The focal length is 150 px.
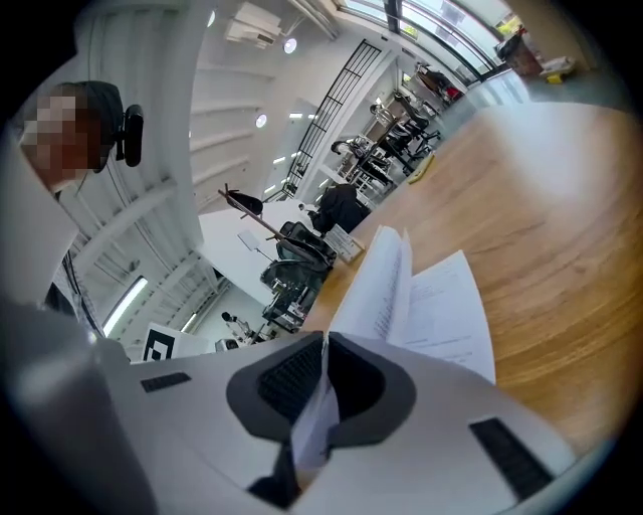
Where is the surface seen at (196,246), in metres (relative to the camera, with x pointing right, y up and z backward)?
(-2.611, 0.241, -2.540)

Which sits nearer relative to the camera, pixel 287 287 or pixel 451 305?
pixel 451 305

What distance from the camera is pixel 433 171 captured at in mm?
409

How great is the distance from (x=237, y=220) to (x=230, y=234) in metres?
0.537

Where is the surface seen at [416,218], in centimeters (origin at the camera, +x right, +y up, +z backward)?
(23.6, 10.3, -35.1)

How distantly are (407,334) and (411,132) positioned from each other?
2.972m

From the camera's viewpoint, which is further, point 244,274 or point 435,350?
point 244,274

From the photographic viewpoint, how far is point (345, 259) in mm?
603

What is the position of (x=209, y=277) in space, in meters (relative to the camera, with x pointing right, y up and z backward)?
(-3.323, -0.527, -3.740)

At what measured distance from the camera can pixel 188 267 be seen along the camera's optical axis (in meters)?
2.612

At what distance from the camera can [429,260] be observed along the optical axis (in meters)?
0.229

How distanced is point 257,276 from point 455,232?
3438mm

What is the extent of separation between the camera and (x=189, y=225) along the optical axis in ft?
6.630

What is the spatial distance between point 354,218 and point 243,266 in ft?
8.749

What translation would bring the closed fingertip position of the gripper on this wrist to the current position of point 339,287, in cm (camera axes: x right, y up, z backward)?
(5.7, -4.8, -42.5)

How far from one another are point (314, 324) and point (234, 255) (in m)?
3.253

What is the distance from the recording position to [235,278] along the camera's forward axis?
2875mm

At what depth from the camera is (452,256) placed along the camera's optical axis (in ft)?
0.596

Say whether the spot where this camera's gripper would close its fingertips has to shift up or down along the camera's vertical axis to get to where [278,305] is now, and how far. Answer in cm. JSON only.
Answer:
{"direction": "down", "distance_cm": 44.0}

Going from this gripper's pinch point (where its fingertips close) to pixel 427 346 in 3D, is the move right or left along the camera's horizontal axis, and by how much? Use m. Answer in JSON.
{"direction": "right", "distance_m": 0.123}

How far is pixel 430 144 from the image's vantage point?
1.940 m

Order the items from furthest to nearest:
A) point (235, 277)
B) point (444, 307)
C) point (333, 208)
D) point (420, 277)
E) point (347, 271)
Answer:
point (235, 277)
point (333, 208)
point (347, 271)
point (420, 277)
point (444, 307)

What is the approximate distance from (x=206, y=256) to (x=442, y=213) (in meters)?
3.612

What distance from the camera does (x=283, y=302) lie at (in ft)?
5.121

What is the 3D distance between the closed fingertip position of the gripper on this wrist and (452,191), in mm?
389

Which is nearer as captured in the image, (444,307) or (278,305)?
(444,307)

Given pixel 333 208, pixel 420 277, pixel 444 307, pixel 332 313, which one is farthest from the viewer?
pixel 333 208
